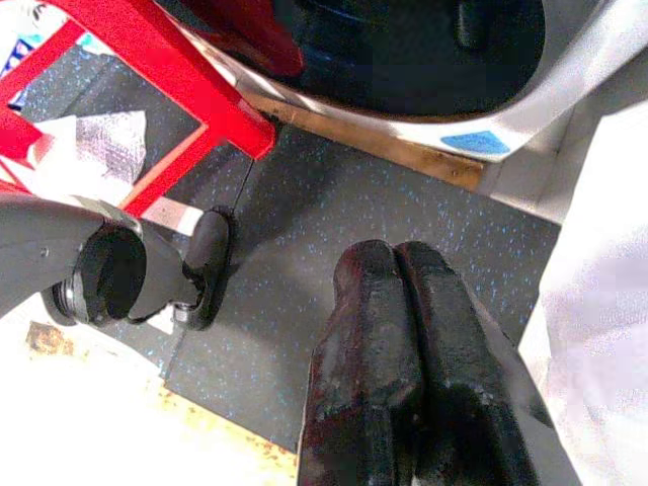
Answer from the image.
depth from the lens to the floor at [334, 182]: 25.7 inches
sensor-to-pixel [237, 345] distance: 25.8 inches
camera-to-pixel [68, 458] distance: 28.4 inches
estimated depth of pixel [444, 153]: 26.8 inches
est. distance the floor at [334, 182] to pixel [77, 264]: 16.8 inches
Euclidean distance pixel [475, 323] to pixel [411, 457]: 0.9 inches
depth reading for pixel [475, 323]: 2.5 inches
